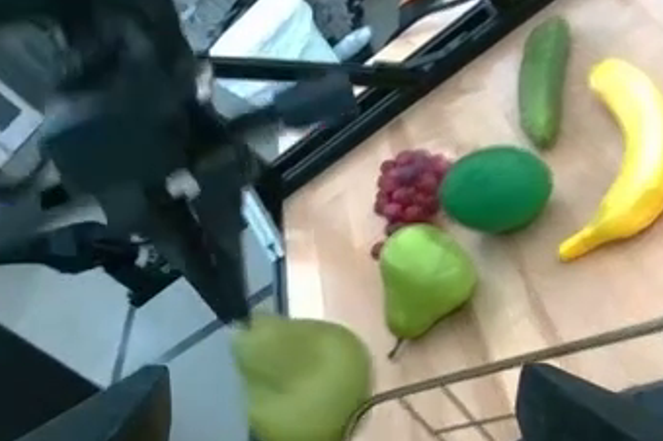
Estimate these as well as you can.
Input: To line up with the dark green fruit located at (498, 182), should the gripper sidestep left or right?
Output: Right.
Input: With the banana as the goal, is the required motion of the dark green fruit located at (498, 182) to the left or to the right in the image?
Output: Right.
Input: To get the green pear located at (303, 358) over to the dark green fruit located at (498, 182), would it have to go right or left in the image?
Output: Right.
